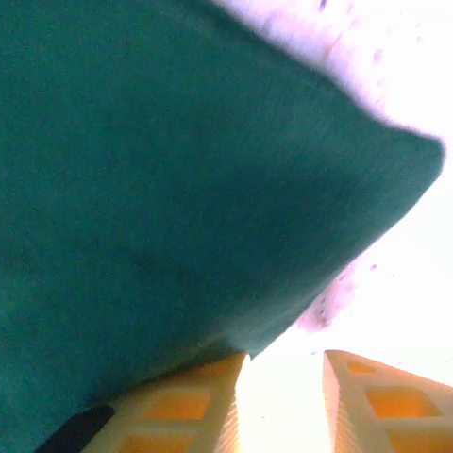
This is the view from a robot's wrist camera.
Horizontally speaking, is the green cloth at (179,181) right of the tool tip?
no
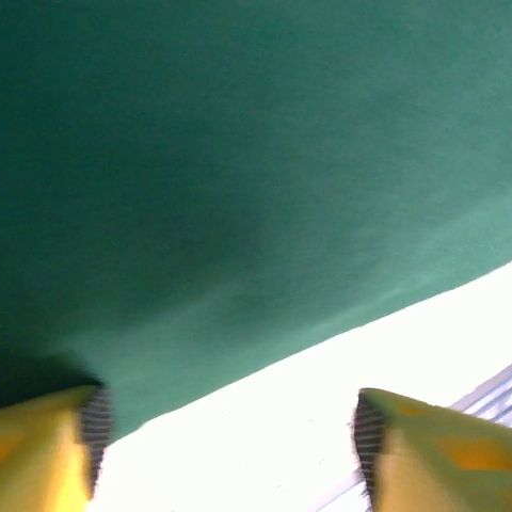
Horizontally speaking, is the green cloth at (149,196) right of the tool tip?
no
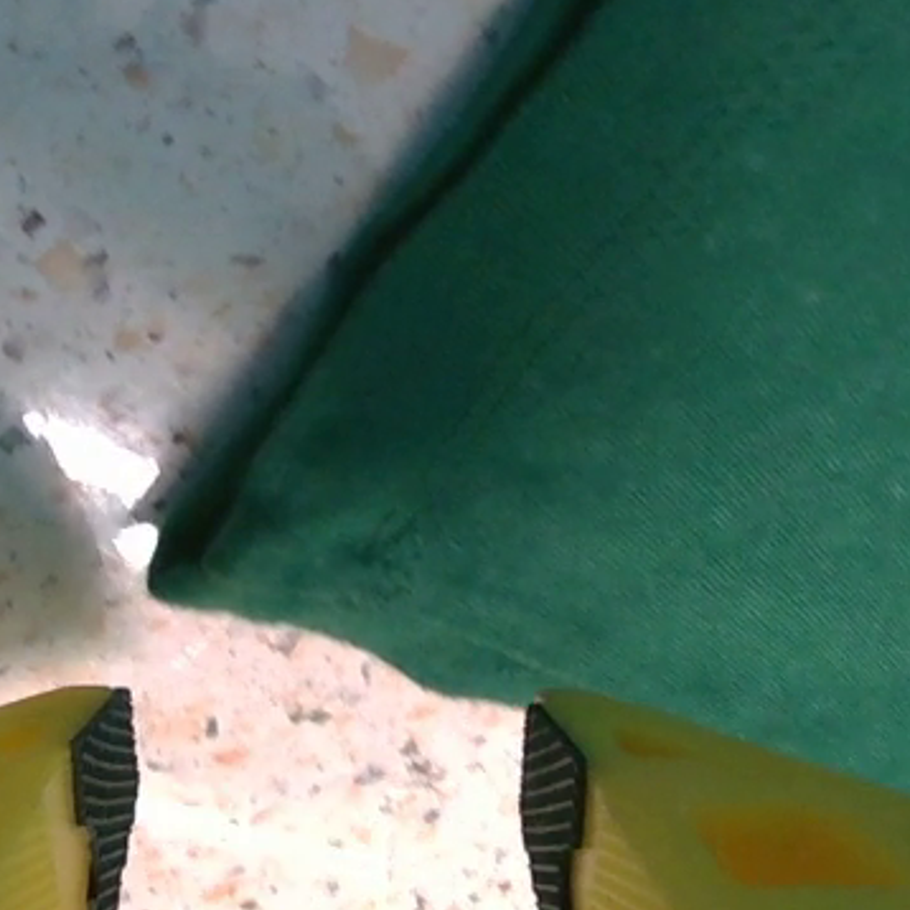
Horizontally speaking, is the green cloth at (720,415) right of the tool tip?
yes
